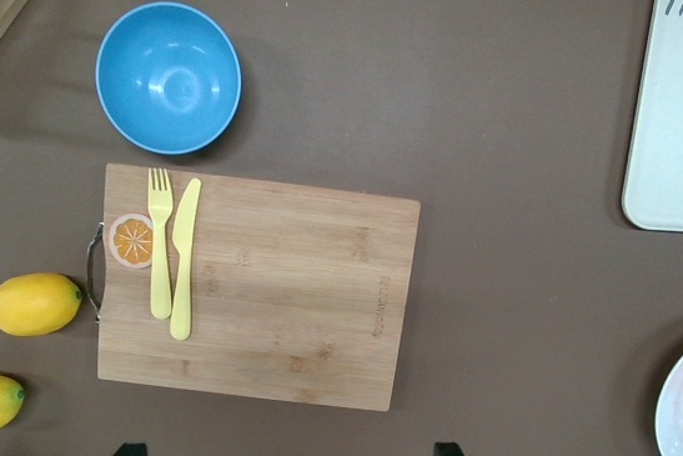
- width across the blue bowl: 13.3 centimeters.
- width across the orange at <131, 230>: 4.7 centimeters.
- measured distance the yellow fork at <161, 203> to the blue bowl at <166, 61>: 14.0 centimeters.
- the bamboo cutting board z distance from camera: 51.6 centimeters.
